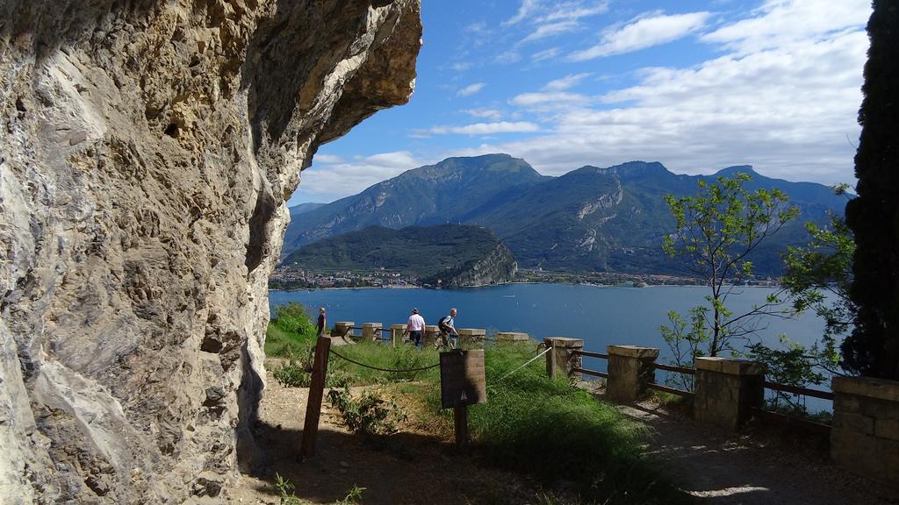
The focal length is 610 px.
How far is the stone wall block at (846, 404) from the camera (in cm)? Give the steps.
Edges: (833, 403), (860, 403)
Actual size ≈ 31.4 cm
Apparent size = 860 − 833 = 27 px
Distance from the camera = focal length × actual size / apparent size = 610 × 31.4 / 27 = 709.4 cm
